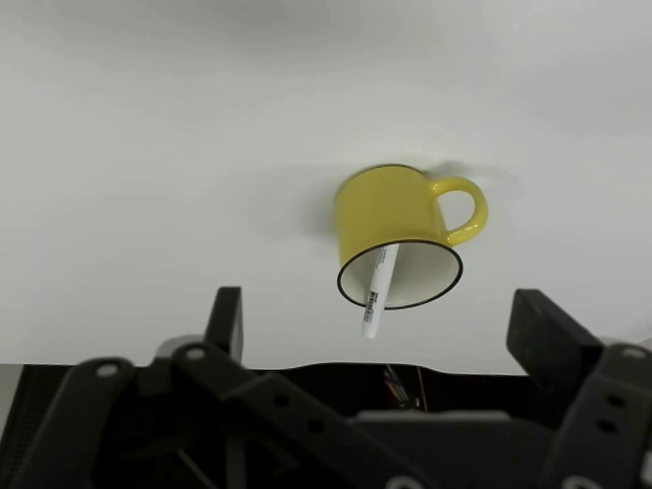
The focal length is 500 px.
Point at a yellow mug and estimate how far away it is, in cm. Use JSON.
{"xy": [386, 206], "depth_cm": 37.5}
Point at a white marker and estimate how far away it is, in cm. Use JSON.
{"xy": [377, 296], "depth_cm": 40.5}
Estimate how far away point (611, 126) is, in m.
0.38
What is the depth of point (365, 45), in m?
0.32
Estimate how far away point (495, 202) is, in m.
0.45
